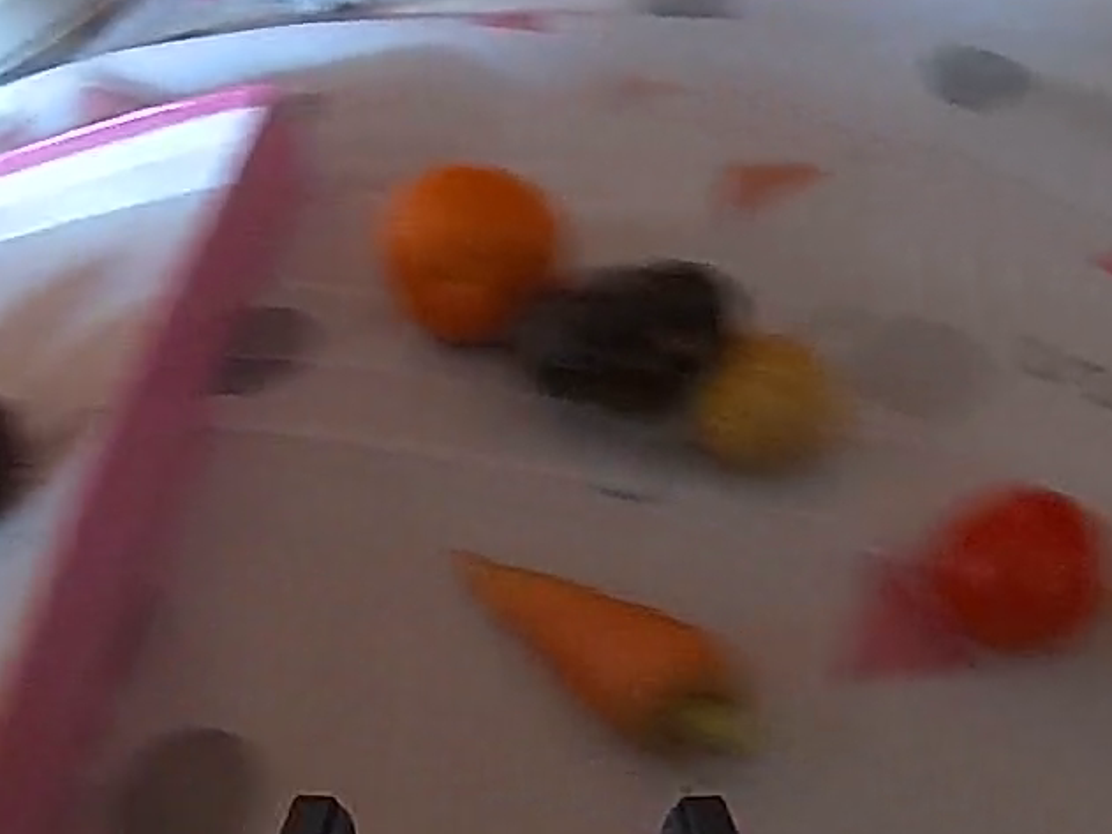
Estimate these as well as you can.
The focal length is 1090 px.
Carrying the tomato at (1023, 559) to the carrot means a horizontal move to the left in the frame.
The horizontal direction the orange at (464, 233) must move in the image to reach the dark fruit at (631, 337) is right.
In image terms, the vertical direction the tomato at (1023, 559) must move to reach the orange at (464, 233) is up.
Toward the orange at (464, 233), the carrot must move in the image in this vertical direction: up.
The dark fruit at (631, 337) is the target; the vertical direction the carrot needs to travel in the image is up.
